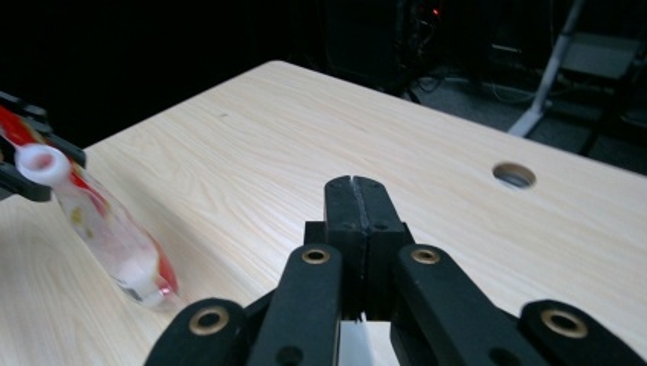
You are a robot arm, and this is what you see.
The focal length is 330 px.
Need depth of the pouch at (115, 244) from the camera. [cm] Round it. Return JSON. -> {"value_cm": 24}
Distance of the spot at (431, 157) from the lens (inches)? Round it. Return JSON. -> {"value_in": 18}
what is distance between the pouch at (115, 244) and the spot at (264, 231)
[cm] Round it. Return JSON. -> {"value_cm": 16}
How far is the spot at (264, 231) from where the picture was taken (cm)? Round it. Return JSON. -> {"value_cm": 38}
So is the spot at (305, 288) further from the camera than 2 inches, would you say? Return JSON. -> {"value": true}
